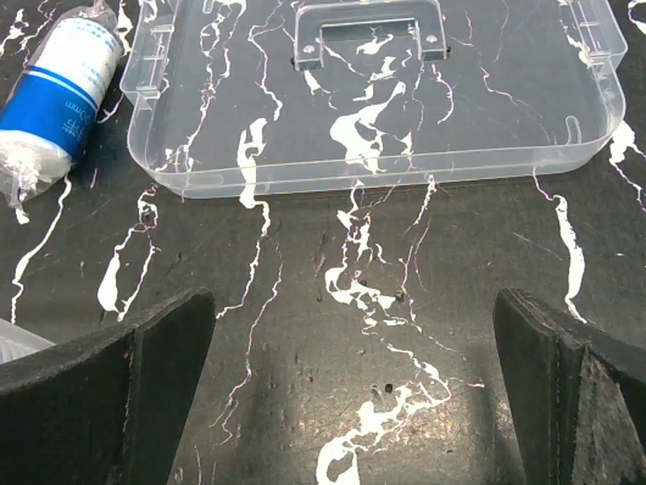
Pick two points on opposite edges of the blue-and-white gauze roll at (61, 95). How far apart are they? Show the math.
Physical size ≈ 11.2 cm
Endpoints: (3, 194), (112, 11)
Apparent size = √((112 - 3)² + (194 - 11)²) = 213 px
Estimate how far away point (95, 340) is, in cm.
9.6
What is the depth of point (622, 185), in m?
0.215
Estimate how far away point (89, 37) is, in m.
0.239
